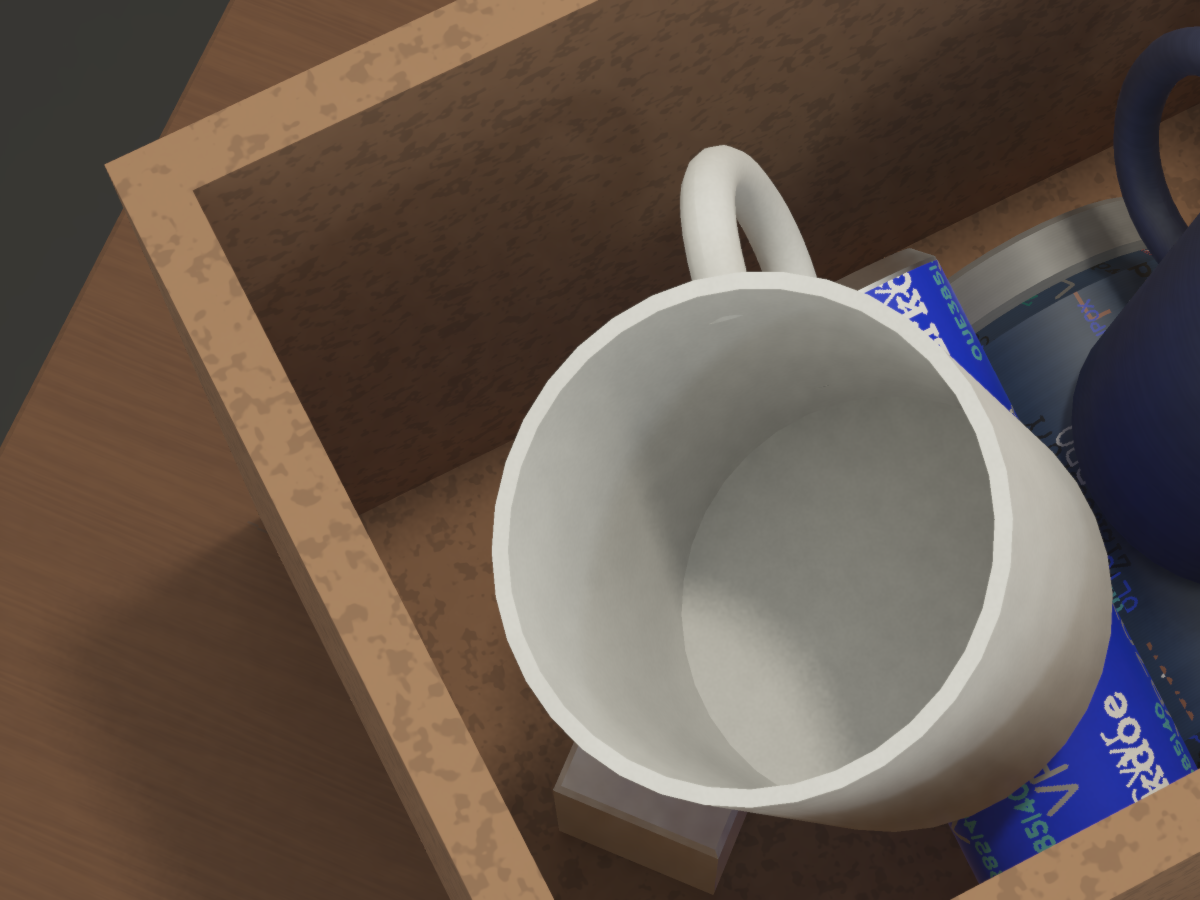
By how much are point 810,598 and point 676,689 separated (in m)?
0.04

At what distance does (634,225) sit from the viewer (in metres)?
0.64

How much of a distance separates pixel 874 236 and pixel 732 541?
0.16 meters

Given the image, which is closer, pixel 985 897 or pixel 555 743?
pixel 985 897

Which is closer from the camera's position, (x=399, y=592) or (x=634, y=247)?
(x=634, y=247)

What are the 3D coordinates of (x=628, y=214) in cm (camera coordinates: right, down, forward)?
(0.6, -5.2, 62.7)

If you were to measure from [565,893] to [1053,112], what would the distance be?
0.23 meters

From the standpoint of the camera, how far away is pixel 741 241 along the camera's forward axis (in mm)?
678

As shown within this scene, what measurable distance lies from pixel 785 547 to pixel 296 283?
4.48 inches

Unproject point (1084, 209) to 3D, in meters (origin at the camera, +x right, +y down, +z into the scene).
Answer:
(0.112, -0.056, 0.656)

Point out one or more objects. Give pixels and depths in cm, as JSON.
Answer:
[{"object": "mug", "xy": [794, 546], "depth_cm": 58.2}]

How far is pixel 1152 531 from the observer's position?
60.8 cm

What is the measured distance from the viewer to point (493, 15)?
0.52 m

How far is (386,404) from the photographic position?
0.66m

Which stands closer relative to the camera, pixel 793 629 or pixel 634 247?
pixel 793 629

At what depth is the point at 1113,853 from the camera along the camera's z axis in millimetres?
473

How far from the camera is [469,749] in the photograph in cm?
48.1

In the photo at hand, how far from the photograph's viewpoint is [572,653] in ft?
1.68
